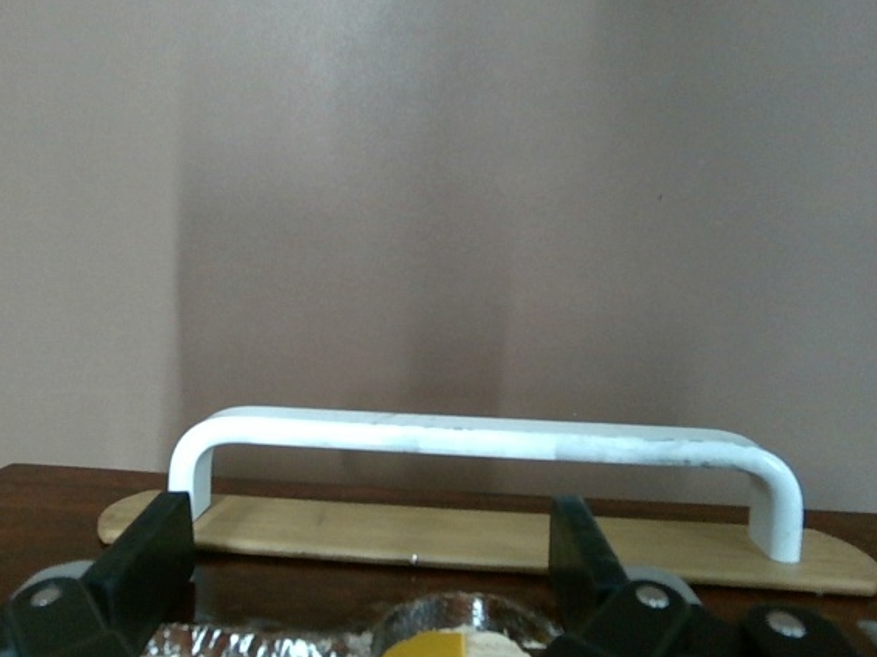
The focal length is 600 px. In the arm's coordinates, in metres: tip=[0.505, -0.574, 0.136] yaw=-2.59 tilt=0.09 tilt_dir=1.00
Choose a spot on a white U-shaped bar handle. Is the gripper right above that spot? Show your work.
White U-shaped bar handle: at (484, 440)
Going straight down, the gripper lands at: (414, 383)
Offset right in the image ≈ 0.031 m
Offset up in the image ≈ 0.016 m (measured in the arm's xy plane; from this camera angle, the point appears below the landing spot)
Image right, in the arm's axes = (cos(yaw), sin(yaw)) = (cos(-2.59), sin(-2.59)) = (-0.852, -0.524)
Image up, in the arm's axes = (-sin(yaw), cos(yaw)) = (0.524, -0.852)
Move = offset right * image right + offset up * image up = 0.031 * (-0.852, -0.524) + 0.016 * (0.524, -0.852) = (-0.018, -0.030) m
New position = tip + move = (0.505, -0.574) + (-0.018, -0.030) = (0.487, -0.604) m
Length of the move = sqrt((-0.018)^2 + (-0.030)^2) = 0.035 m
Lined up (within 0.02 m)? 0.035 >= 0.02, so no
